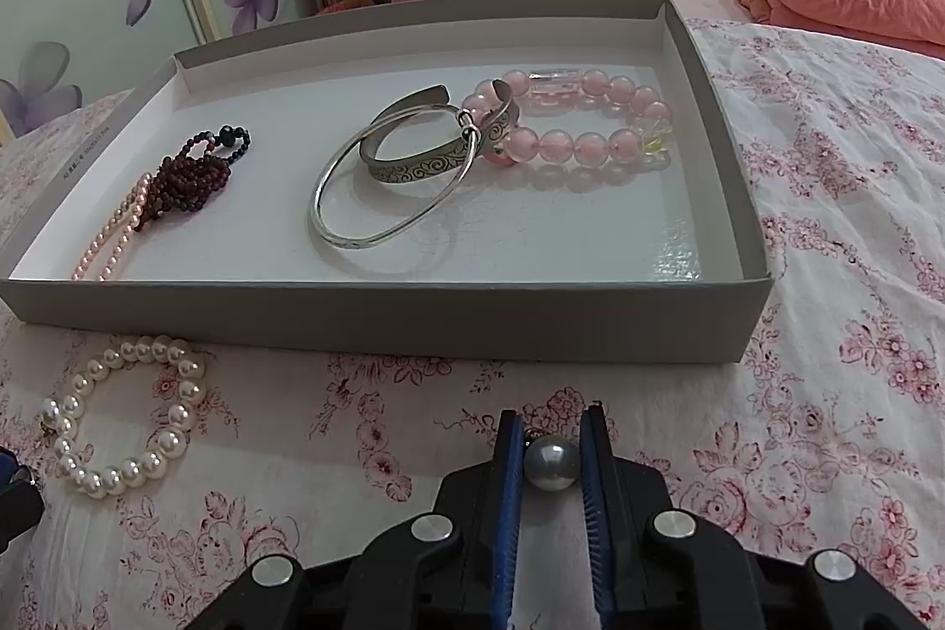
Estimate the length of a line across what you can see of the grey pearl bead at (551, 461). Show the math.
True size: about 1.4 cm
Edge pixels: (551, 434), (551, 492)
Apparent size = 492 - 434 = 58 px
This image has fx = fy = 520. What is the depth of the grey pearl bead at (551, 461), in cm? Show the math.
Depth = focal length * true size / apparent size = 520 * 1.4 / 58 = 12.6 cm
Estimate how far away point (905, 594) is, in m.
0.091
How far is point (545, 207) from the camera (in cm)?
18.0
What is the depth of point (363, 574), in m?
0.064
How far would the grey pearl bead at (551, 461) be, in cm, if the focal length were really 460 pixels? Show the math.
Depth = focal length * true size / apparent size = 460 * 1.4 / 58 = 11.1 cm
